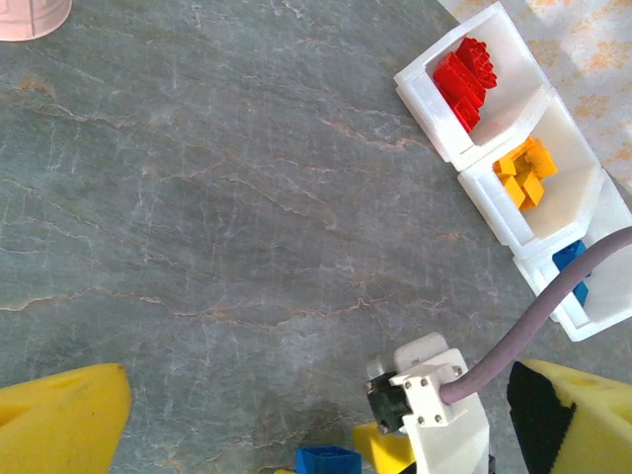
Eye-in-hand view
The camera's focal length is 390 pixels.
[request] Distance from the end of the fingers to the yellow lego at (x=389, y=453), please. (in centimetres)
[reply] 19.8cm
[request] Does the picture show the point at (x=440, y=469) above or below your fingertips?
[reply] below
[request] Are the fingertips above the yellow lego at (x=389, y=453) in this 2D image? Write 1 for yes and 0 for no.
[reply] 1
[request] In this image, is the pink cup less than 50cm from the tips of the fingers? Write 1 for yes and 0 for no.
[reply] 1
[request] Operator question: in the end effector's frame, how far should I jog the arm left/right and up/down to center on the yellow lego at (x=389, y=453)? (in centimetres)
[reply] 4.9cm to the right; 16.5cm down
